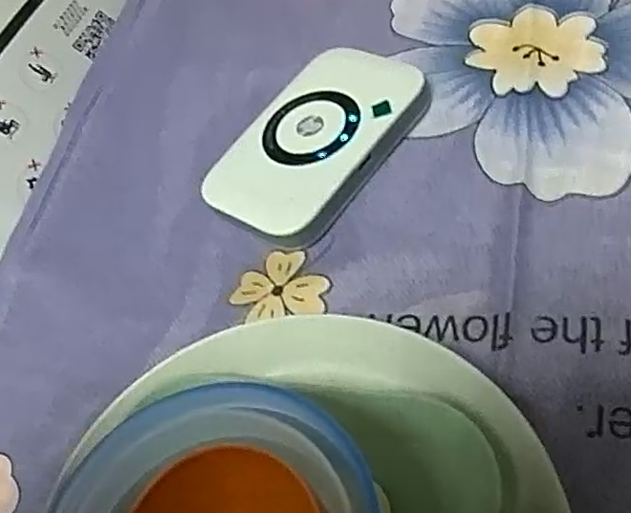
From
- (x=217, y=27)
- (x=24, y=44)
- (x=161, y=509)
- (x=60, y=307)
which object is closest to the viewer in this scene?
(x=161, y=509)

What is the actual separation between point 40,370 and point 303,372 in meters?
0.142

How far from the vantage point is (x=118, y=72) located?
0.409 m

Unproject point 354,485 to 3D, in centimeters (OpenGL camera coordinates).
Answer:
(0.9, -5.1, -15.4)

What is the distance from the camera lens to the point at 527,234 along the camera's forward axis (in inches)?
10.08

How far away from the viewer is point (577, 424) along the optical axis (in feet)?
0.693

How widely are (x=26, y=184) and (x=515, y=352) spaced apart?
0.315m

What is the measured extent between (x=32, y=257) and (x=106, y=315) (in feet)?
0.237

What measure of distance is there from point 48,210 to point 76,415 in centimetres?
13.0

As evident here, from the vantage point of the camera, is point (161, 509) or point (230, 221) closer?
point (161, 509)

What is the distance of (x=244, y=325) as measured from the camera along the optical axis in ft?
0.822

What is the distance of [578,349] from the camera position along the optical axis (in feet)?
0.736

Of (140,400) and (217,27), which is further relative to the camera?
(217,27)

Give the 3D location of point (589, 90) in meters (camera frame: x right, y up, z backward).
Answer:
(0.115, 0.075, -0.285)

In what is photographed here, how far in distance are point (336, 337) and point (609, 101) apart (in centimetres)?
15.6

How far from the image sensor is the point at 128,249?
0.324 m

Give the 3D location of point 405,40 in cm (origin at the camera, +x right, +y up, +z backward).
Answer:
(4.3, 10.8, -33.9)

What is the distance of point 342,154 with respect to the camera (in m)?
0.287

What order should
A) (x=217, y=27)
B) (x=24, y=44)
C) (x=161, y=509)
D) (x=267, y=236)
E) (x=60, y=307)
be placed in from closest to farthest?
(x=161, y=509), (x=267, y=236), (x=60, y=307), (x=217, y=27), (x=24, y=44)

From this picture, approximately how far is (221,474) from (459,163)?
0.558 ft

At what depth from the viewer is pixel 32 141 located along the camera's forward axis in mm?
423

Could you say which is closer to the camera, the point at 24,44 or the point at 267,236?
the point at 267,236

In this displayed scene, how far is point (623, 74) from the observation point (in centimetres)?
28.6
